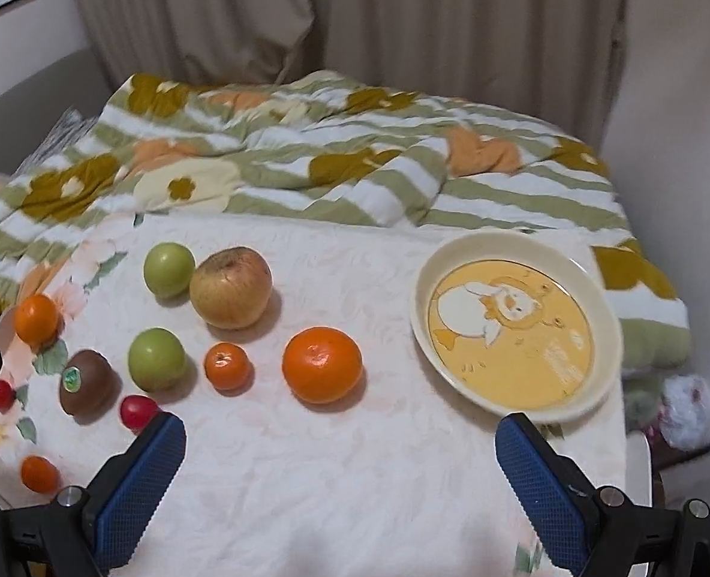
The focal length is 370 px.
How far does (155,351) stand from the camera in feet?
0.821

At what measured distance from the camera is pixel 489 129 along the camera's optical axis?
3.230ft

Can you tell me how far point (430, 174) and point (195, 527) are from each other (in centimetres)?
75.1

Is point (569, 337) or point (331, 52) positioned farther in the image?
point (331, 52)

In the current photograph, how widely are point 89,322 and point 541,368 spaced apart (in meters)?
0.452

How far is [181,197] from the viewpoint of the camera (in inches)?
30.06

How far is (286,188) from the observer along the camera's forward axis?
0.785m

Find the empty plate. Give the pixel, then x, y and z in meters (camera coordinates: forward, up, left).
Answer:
[605,324], at (0.283, -0.029, -0.233)

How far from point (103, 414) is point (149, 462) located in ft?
0.839

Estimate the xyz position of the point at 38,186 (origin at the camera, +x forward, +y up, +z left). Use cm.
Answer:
(73.8, 31.9, 90.5)

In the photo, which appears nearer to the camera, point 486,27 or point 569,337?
point 569,337

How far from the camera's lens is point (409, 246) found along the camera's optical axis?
0.386 metres

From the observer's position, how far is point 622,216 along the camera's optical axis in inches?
27.76

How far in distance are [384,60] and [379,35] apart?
0.111 meters

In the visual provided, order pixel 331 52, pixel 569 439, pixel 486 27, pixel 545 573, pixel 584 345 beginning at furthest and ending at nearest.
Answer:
pixel 331 52
pixel 486 27
pixel 584 345
pixel 569 439
pixel 545 573

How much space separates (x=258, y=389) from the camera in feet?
0.915

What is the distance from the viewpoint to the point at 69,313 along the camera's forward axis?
1.091 feet

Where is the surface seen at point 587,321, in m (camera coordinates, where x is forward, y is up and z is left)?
(0.305, -0.028, -0.226)
